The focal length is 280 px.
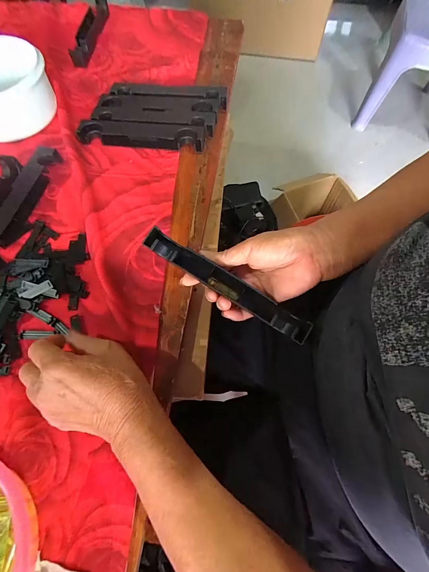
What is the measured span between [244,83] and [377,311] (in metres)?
1.245

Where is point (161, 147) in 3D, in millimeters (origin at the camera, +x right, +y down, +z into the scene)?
(-82, -217, 436)

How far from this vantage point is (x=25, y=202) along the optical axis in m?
0.399

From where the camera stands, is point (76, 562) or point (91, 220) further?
point (91, 220)

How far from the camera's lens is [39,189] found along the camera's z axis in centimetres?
41.1

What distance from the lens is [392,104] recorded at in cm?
109.7

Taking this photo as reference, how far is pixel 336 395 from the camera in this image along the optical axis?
0.272 metres

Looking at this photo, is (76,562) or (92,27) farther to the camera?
(92,27)

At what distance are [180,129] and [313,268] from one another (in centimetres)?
30.6

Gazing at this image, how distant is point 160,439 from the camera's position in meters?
0.224

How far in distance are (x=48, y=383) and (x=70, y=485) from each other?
112 mm

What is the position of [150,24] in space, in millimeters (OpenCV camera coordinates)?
(-130, -533, 562)

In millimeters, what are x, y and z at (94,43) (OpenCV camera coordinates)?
(-231, -468, 534)

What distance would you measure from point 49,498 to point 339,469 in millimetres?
274

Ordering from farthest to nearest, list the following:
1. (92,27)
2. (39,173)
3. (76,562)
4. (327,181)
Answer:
(327,181)
(92,27)
(39,173)
(76,562)

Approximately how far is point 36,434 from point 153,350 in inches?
5.55

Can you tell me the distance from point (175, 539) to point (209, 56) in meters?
0.698

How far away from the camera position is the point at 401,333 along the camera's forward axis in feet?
0.669

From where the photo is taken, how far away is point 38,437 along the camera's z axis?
0.293 meters

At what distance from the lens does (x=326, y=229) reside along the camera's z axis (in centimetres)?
28.4

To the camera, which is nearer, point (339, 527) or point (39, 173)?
point (339, 527)

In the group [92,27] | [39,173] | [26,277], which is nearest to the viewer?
[26,277]

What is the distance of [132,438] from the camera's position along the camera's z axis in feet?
0.745
